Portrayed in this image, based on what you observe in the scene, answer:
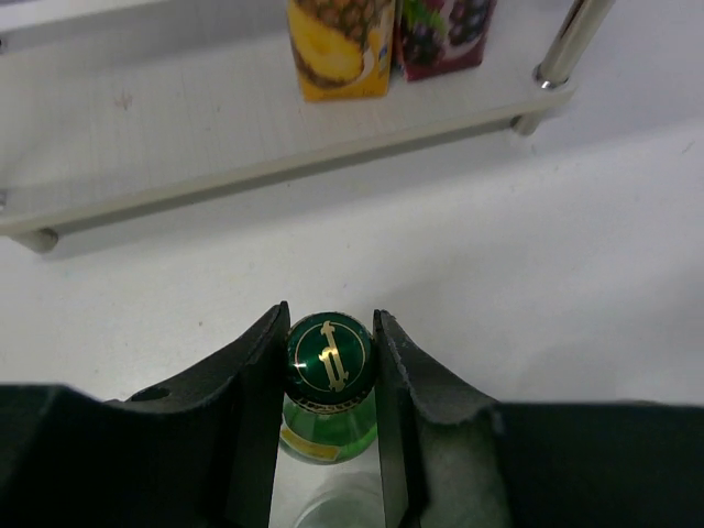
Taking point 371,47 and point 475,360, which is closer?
point 371,47

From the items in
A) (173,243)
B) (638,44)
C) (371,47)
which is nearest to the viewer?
(371,47)

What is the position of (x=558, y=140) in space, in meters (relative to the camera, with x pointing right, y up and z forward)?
(0.201, 0.122, 0.413)

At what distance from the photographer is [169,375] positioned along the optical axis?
0.34m

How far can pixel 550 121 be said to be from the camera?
421mm

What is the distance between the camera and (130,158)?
333mm

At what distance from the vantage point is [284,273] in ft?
1.21

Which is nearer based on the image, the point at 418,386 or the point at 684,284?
the point at 418,386

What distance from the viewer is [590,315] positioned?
35.5cm

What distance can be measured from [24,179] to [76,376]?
0.16 m

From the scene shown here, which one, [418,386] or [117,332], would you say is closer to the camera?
[418,386]

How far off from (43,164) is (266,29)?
21.5 cm

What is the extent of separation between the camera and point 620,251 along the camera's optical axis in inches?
14.74

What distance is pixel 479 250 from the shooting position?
14.78 inches

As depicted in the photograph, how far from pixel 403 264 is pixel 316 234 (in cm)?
8.1

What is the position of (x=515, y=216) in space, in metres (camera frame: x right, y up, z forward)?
(0.148, 0.046, 0.386)

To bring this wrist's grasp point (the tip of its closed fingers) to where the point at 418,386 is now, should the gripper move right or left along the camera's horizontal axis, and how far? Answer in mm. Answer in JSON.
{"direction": "right", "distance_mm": 19}

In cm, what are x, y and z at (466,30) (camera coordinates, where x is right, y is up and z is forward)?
(8.6, 17.4, 31.3)

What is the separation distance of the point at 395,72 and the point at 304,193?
0.426 ft

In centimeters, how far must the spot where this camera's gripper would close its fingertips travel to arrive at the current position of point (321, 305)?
21.2

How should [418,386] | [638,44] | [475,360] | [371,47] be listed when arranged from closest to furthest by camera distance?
1. [418,386]
2. [371,47]
3. [475,360]
4. [638,44]

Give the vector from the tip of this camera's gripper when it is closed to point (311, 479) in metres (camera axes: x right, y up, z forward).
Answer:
(0.000, -0.017, -0.079)

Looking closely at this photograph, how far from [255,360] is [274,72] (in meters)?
0.33

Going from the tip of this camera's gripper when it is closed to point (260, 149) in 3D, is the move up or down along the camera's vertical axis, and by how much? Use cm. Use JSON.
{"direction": "up", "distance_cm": 11.0}

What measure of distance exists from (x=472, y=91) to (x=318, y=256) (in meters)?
0.19

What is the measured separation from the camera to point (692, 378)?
337 mm

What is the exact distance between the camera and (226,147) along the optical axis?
0.34 metres
